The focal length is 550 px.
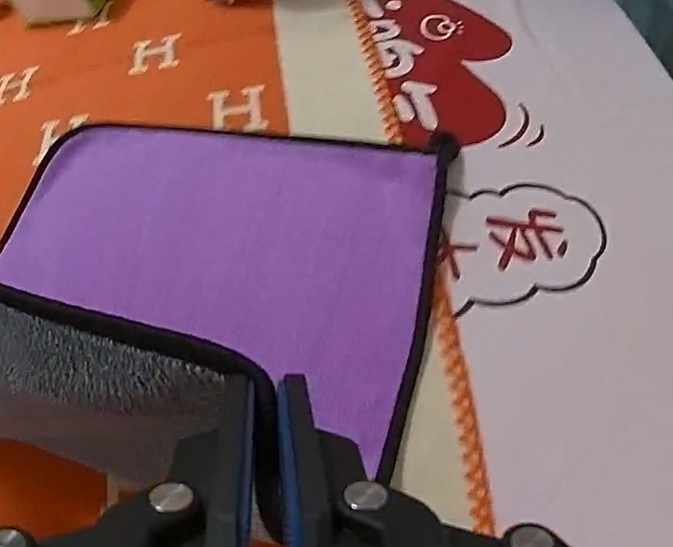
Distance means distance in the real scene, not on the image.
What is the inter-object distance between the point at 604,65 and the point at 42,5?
540 millimetres

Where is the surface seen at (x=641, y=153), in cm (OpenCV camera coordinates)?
(22.9, -8.4, 34.8)

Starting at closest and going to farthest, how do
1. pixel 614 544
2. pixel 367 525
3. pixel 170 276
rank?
pixel 367 525, pixel 614 544, pixel 170 276

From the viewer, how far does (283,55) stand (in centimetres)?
40.8

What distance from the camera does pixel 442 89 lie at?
382mm

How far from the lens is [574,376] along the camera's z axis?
28.0 cm

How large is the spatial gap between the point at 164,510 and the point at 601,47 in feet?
1.564

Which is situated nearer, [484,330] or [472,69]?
[484,330]

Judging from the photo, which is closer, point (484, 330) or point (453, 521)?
point (453, 521)

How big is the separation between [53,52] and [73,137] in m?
0.152

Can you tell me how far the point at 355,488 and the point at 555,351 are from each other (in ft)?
0.776

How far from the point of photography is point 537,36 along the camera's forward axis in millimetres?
408

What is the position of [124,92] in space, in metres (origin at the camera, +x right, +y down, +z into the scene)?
(-0.172, -0.150, 0.404)

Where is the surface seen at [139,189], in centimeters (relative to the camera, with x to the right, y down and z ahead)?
(-13.3, -5.7, 34.6)

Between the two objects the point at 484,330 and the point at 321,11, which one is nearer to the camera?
the point at 484,330

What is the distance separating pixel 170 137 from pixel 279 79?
0.096 m

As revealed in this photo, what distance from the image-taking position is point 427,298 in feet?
0.978

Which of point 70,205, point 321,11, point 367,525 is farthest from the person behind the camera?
point 321,11

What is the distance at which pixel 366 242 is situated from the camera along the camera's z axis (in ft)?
1.040

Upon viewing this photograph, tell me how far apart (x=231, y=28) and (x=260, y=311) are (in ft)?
0.894

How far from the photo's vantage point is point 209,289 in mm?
309

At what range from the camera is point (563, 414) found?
0.270 meters

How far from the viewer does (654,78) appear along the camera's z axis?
0.384 meters
